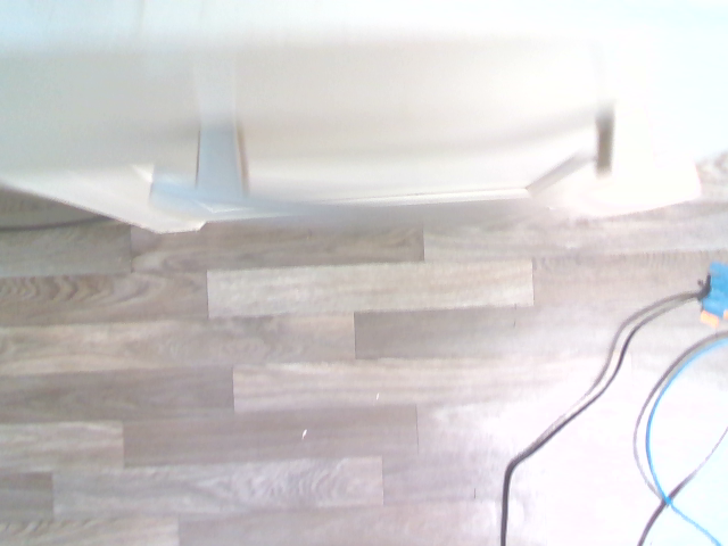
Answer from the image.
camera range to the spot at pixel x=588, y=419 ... 93.1 centimeters
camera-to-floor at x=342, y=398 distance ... 92.8 centimeters
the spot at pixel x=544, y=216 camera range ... 93.3 centimeters
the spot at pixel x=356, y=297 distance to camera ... 92.8 centimeters
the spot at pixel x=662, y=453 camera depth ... 93.2 centimeters
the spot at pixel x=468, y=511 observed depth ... 93.1 centimeters
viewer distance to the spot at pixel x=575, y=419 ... 93.1 centimeters
